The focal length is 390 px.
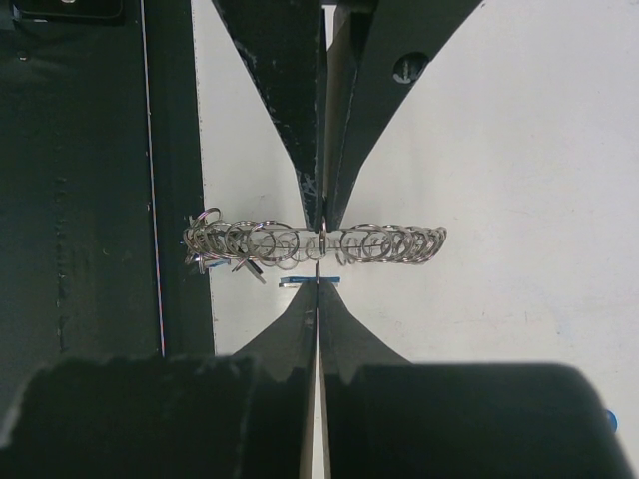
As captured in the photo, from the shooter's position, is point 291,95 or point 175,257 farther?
point 175,257

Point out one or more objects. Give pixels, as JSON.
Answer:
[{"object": "blue-headed key", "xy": [300, 282]}, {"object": "keyring", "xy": [389, 242]}]

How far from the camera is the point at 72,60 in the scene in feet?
0.910

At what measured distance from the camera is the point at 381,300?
0.314 meters

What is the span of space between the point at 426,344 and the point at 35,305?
0.287 meters

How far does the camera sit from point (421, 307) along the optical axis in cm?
32.2

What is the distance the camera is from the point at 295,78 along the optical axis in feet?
0.293

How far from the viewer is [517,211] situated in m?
0.354

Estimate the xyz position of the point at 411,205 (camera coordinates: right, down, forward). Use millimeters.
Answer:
(77, -34, 330)

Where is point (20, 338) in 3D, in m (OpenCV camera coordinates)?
(-0.196, 0.061, 0.251)

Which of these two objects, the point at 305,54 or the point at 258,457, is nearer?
the point at 258,457

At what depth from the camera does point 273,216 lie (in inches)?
11.95

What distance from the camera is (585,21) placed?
0.398 m

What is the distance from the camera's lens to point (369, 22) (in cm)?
7.8

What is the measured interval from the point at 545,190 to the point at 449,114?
11.7 cm

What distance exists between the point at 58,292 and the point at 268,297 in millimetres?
141

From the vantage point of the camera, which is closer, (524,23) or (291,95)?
(291,95)

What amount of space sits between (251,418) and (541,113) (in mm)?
427
